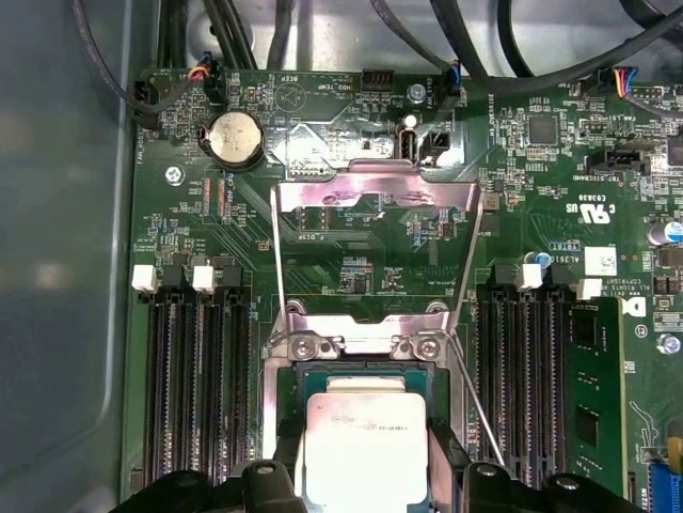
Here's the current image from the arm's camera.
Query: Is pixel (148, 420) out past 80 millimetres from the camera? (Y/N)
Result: Y
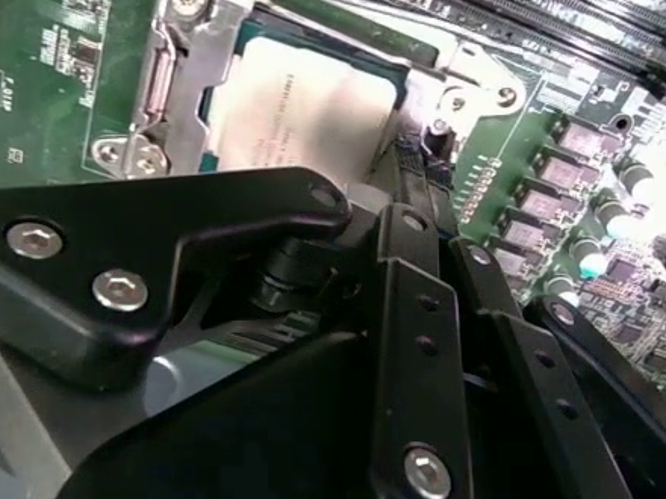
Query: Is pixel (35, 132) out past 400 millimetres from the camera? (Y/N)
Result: N
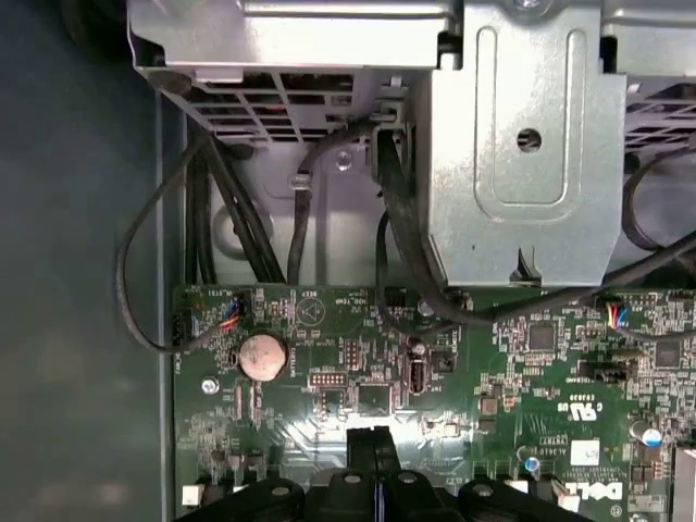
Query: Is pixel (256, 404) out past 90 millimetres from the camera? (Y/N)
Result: Y
